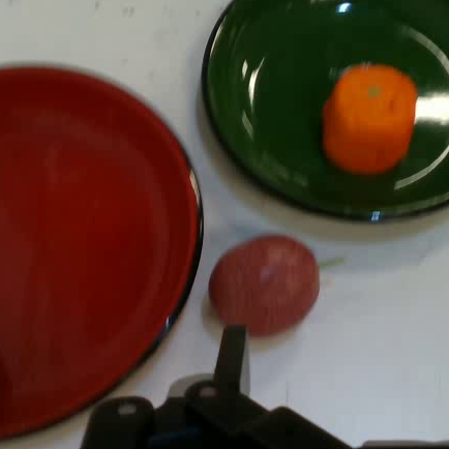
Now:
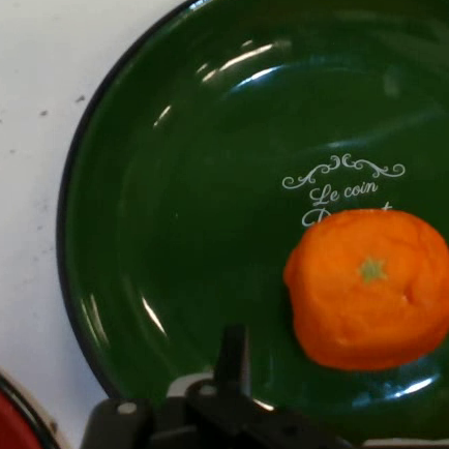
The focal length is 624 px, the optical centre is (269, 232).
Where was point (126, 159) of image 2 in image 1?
[245, 44]
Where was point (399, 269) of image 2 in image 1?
[389, 95]
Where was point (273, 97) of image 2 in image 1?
[333, 30]
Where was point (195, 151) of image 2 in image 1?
[283, 49]
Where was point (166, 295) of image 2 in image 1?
[255, 117]
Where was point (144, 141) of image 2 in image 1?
[256, 37]
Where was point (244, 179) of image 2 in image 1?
[309, 68]
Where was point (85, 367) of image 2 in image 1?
[202, 148]
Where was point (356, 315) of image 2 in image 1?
[363, 113]
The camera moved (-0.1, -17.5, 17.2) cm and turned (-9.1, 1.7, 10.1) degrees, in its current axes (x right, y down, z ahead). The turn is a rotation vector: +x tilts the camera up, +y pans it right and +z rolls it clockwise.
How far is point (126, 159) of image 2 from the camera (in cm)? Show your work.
Same point in image 1: (245, 44)
Lens distortion: small
Without the rotation = (245, 44) rotated by (9.1, -1.7, -10.1) degrees = (180, -61)
Disparity in y = -61 − 159 = -220 px
Pixels from centre = -61 − 232 = -293 px
Depth = (focal length × move down − pixels from centre × move ahead) ÷ disparity = (624 × (-17.5) − (-293) × 17.2) ÷ (-220) = (-10920 − (-5039.6)) ÷ (-220) = -5880.4 ÷ (-220) = 26.7 cm
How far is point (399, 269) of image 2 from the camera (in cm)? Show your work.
Same point in image 1: (389, 95)
Lens distortion: small
Without the rotation = (389, 95) rotated by (9.1, -1.7, -10.1) degrees = (340, -31)
Disparity in y = -31 − 269 = -300 px
Pixels from centre = -31 − 232 = -263 px
Depth = (focal length × move down − pixels from centre × move ahead) ÷ disparity = (624 × (-17.5) − (-263) × 17.2) ÷ (-300) = (-10920 − (-4523.6)) ÷ (-300) = -6396.4 ÷ (-300) = 21.3 cm
